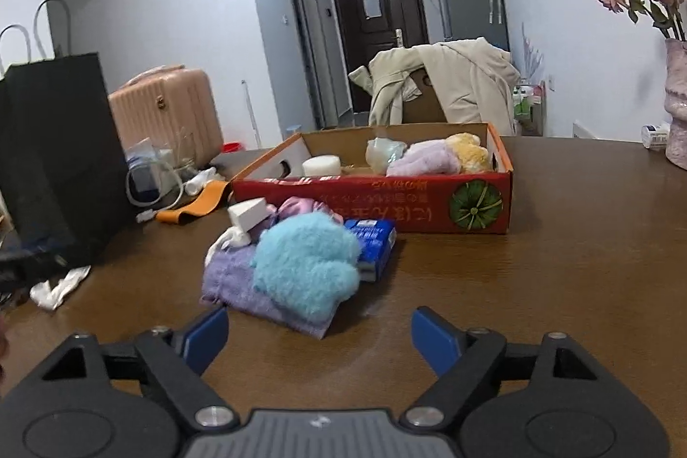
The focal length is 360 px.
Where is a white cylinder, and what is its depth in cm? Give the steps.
Position in the image: (321, 165)
Opposite edges: (302, 167), (341, 165)
Size in pixels = √((341 - 302)² + (167 - 165)²) = 39 px
Actual size ≈ 6.1 cm
Distance = focal length · actual size / size in pixels = 360 · 6.1 / 39 = 56.3 cm
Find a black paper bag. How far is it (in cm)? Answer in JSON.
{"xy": [51, 154], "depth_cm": 39.9}
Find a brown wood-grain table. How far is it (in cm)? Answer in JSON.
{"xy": [585, 265], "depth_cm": 27.4}
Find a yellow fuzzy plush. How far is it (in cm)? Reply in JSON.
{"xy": [467, 154], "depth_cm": 43.9}
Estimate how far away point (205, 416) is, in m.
0.06
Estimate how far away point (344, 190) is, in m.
0.38
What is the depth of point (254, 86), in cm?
281.0
